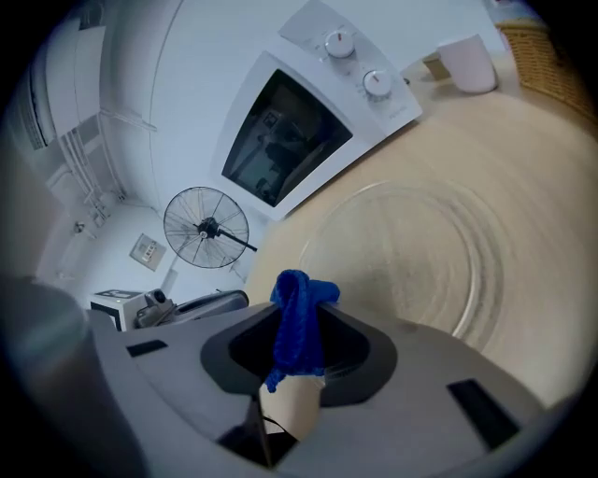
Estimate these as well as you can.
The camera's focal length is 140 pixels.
Query: Can the camera see the blue cloth right now? (yes/no)
Result: Yes
Query: Give the depth of the spot at (223, 311) relative to the camera. (Unit: meters) A rough figure will do.
Result: 0.13
